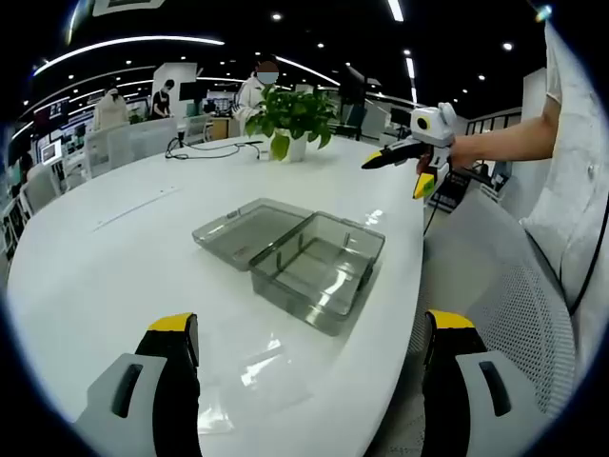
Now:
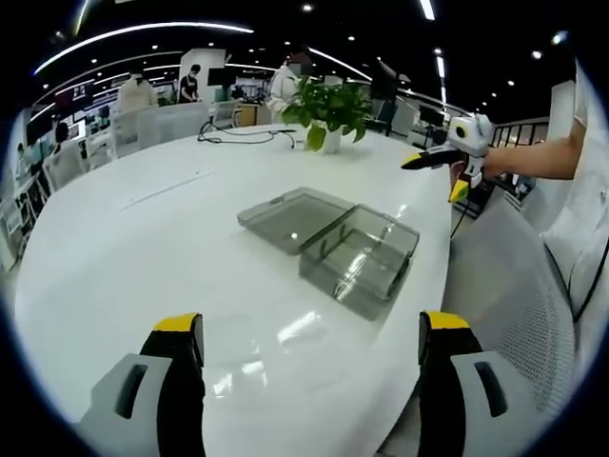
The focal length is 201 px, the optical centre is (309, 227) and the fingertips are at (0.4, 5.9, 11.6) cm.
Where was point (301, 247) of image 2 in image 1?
[250, 262]
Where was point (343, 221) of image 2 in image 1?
[301, 230]
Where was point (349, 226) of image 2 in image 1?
[308, 235]
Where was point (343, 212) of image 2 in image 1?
[301, 221]
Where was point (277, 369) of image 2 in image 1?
[238, 390]
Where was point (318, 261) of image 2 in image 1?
[272, 276]
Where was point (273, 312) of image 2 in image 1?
[230, 331]
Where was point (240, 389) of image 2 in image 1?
[206, 409]
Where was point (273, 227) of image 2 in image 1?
[228, 242]
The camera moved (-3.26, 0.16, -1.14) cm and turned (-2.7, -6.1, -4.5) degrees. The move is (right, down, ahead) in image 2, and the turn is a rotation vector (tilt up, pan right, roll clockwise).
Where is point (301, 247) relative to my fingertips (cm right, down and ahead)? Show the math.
In image 1: (250, 262)
Lens distortion: too large to triangulate
Depth: about 23.0 cm
Right of the camera = (x - centre x) * depth / focal length = (301 - 309) * 23.0 / 201 = -0.9 cm
Down from the camera = (y - centre y) * depth / focal length = (247 - 227) * 23.0 / 201 = 2.3 cm
From the fingertips = (right, down, depth) - fingertips = (-0.9, 2.3, 23.0) - (0.4, 5.9, 11.6) = (-1.3, -3.6, 11.4) cm
Between the fingers? no
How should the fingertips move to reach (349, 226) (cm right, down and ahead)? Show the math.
In image 1: (308, 235)
Lens distortion: small
With the camera's turn undone = (308, 235) rotated by (2.7, 6.1, 4.5) degrees = (329, 226)
Shift in x = 329 - 349 = -20 px
Pixels from centre = 329 - 309 = 20 px
Depth = (focal length * move right - pixels from centre * move ahead) / shift = (201 * (-3.26) - 20 * (-1.14)) / (-20) = (-655.26 - (-22.8)) / (-20) = -632.46 / (-20) = 31.6 cm
Right of the camera: about 6.5 cm
Down from the camera: about -0.2 cm
From the fingertips = (right, down, depth) - fingertips = (6.5, -0.2, 31.6) - (0.4, 5.9, 11.6) = (6.1, -6.1, 20.0) cm
Between the fingers? no
